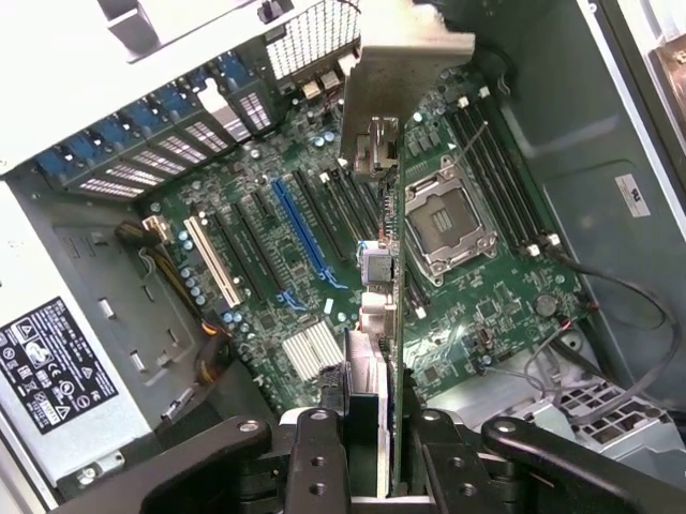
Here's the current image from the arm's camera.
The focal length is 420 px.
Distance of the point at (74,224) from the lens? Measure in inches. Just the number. 10.7
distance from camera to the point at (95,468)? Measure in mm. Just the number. 240
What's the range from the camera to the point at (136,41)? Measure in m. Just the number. 0.366
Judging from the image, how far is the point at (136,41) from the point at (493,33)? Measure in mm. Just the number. 302
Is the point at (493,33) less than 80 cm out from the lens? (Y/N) Y
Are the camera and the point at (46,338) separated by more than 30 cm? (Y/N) N
